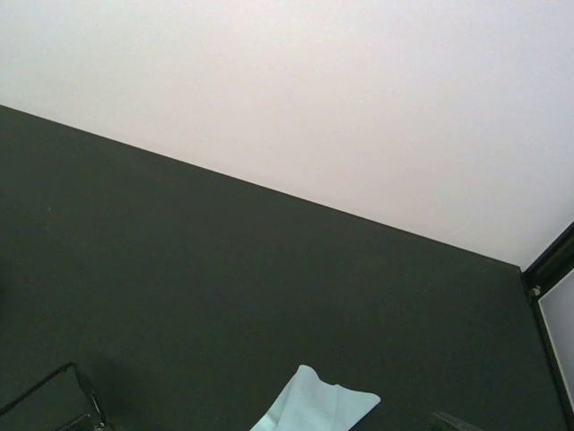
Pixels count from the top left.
<question>Point (178, 287) and point (406, 276): which is further from the camera? Answer in JSON.</question>
<answer>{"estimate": "point (406, 276)"}</answer>
<question>How far does point (498, 33) lie from the point of view of this shot, in mm? Roughly is fine. Answer in JSON.</question>
<answer>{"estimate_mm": 442}</answer>
<question>From where the camera stands, is point (13, 252) or point (361, 145) closer? Answer in JSON.</question>
<answer>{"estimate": "point (13, 252)"}</answer>
<question>Which lies at a shorter distance from the camera: point (444, 409) or point (404, 307)? Answer in JSON.</question>
<answer>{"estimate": "point (444, 409)"}</answer>
